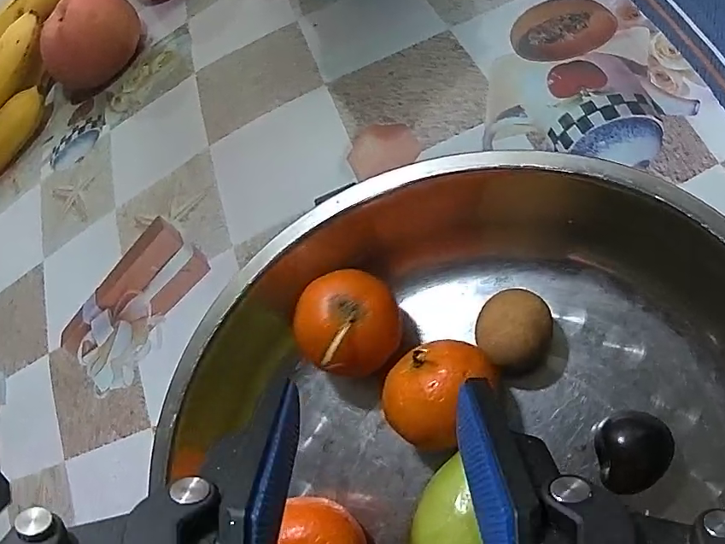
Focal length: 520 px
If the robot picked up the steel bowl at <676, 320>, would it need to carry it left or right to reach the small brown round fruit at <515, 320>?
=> left
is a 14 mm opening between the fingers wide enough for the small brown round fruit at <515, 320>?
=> no
